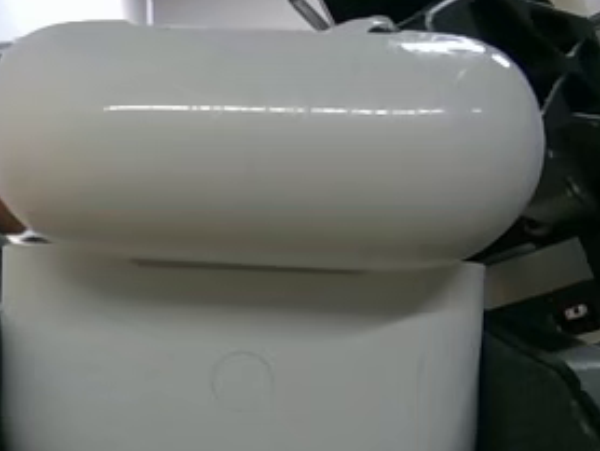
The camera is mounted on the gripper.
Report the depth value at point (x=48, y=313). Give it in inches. 3.3
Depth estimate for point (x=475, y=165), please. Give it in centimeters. 7.8
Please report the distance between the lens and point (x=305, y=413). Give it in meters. 0.085
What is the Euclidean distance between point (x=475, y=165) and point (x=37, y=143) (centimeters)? 3.9
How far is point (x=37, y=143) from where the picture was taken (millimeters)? 75
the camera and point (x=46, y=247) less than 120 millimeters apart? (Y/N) Y.
